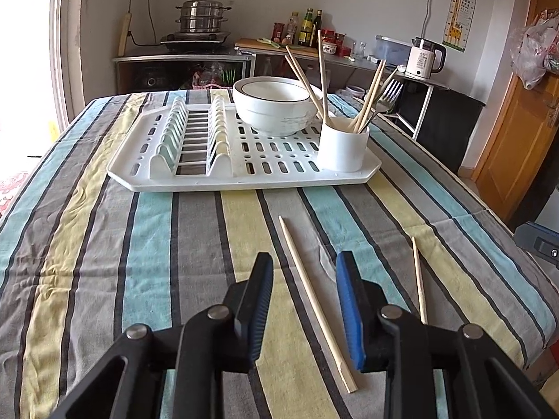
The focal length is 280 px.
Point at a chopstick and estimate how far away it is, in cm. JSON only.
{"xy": [342, 368], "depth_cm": 17.2}
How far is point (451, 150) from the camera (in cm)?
195.1
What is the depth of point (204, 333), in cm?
6.8
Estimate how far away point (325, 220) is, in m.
0.312
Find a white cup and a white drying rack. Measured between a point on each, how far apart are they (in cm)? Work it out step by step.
White cup: pixel (342, 150), depth: about 36.9 cm
White drying rack: pixel (181, 146), depth: about 38.5 cm
Difference across the image: about 23.8 cm
Depth difference = 38.5 - 36.9 = 1.6 cm
Straight-line distance = sqrt(difference across the image^2 + depth difference^2) = sqrt(23.8^2 + 1.6^2) = 23.9 cm
